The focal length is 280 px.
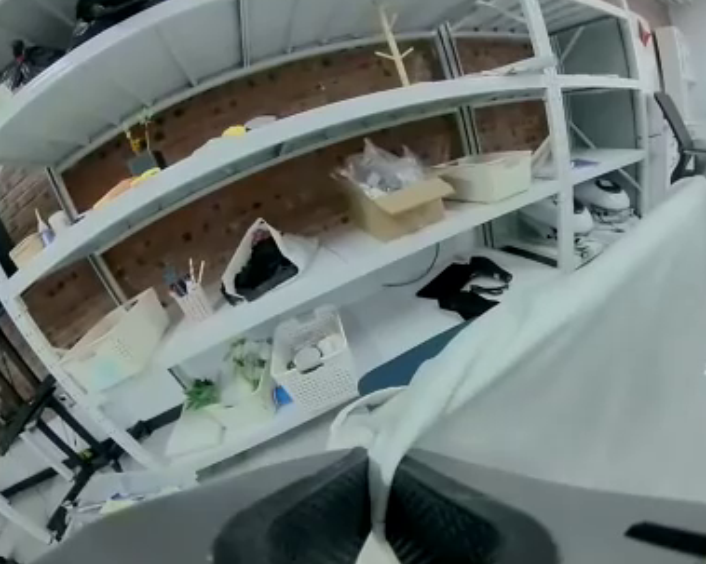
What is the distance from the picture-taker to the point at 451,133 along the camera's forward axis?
1.439 m

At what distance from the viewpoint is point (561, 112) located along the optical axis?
0.864 meters

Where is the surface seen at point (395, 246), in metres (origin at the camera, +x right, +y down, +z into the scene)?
(0.128, -0.108, 0.840)

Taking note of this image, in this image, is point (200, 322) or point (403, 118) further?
point (403, 118)

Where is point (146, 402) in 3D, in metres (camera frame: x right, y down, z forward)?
(-1.178, 0.649, 1.305)

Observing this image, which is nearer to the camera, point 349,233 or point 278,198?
point 349,233

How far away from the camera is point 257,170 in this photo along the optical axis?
3.968 feet

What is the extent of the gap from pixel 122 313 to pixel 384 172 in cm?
105.7

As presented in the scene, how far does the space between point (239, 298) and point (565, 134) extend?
1353 mm

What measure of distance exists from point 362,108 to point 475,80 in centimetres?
39.1

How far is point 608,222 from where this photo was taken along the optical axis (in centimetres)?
128.7

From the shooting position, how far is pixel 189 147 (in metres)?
1.101

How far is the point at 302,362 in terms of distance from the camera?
3.079 feet

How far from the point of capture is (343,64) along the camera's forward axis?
1.176 m

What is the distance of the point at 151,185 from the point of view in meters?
0.581

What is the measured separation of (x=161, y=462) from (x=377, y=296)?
1226 mm
